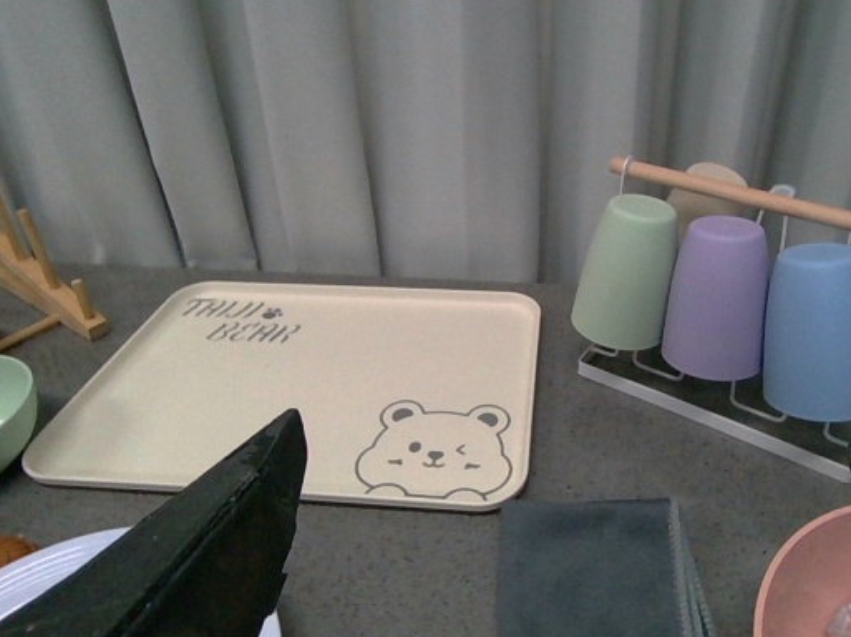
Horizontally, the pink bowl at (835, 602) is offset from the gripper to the right.
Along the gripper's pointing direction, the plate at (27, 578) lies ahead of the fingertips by 16.4 centimetres.
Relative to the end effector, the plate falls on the left.
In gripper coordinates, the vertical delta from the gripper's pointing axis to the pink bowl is 25.2 centimetres down.
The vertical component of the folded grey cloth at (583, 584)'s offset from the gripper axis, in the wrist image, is 28.7 centimetres down.
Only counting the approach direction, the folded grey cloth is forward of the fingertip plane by 17.4 centimetres.
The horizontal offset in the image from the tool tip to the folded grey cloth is 3.5 centimetres right.
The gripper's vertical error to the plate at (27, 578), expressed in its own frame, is 26.9 centimetres down.
